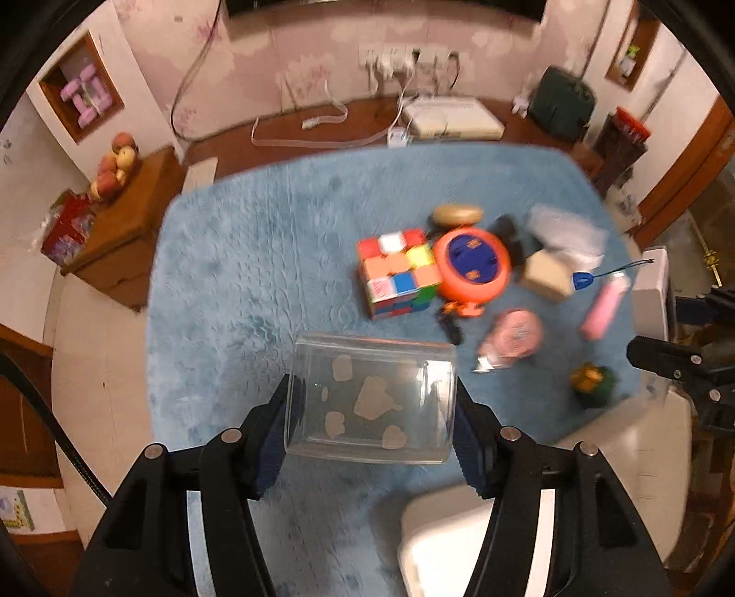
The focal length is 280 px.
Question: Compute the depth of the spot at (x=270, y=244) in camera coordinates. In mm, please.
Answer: I'd estimate 298 mm.

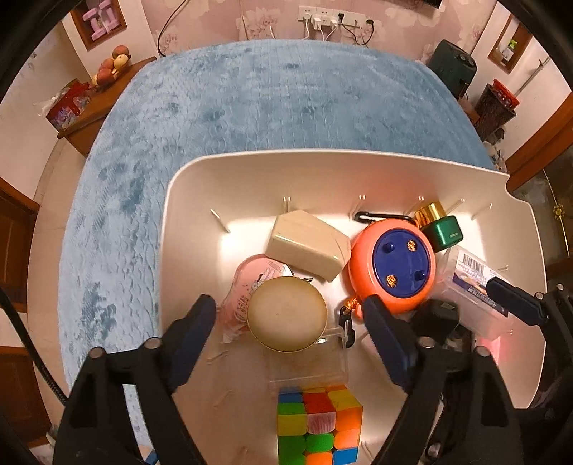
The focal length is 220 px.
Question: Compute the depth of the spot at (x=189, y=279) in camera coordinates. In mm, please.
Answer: I'd estimate 123 mm.

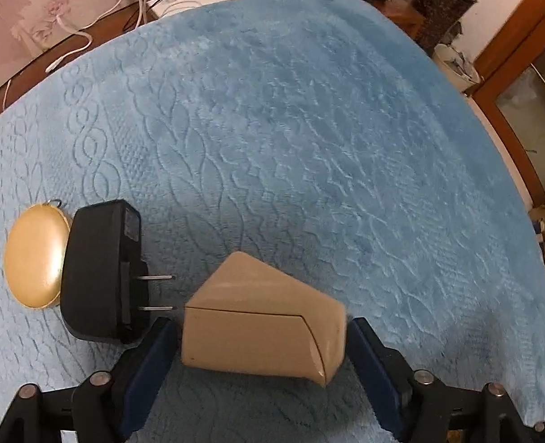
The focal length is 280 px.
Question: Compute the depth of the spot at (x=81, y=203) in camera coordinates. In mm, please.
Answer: I'd estimate 120 mm.

